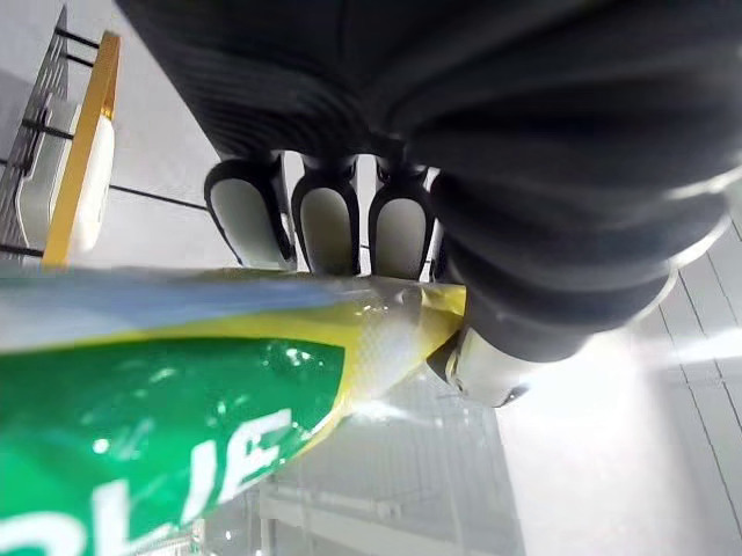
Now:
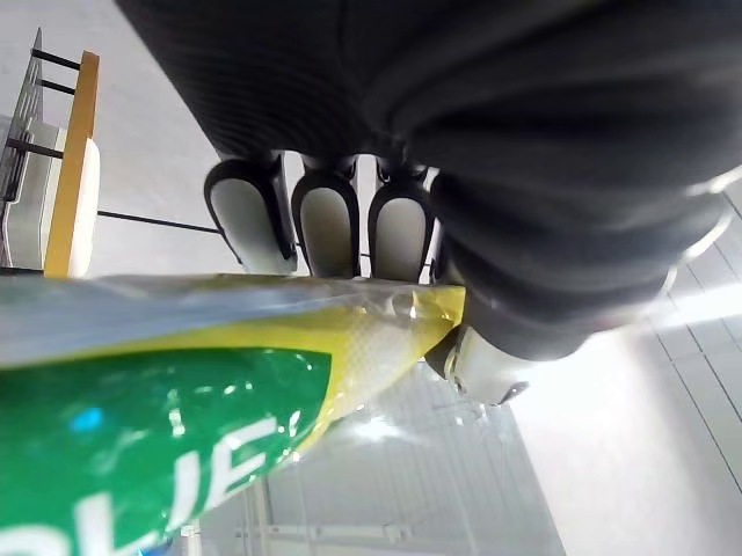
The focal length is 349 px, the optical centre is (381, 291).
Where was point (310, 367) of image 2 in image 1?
moved
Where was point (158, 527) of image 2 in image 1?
on the gripper
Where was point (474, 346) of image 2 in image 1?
on the gripper
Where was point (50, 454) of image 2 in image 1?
moved
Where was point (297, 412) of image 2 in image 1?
on the gripper
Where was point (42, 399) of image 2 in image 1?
on the gripper
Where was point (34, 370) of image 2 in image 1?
on the gripper
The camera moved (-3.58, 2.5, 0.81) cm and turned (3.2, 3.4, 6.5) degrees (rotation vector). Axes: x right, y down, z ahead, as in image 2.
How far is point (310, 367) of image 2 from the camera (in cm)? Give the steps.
Same point in image 1: it moved, so can't triangulate
Depth: about 7.4 cm
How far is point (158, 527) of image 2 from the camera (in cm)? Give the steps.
Same point in image 1: it moves with the camera, so can't triangulate
Depth: about 5.4 cm
